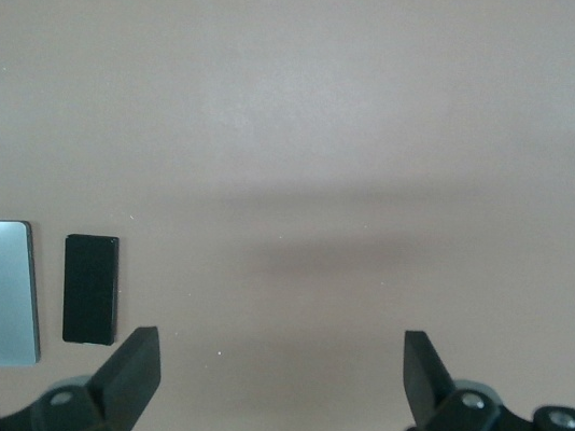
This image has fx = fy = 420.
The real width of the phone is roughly 7.5 cm.
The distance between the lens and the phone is 58.5 cm.
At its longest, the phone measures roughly 15.8 cm.
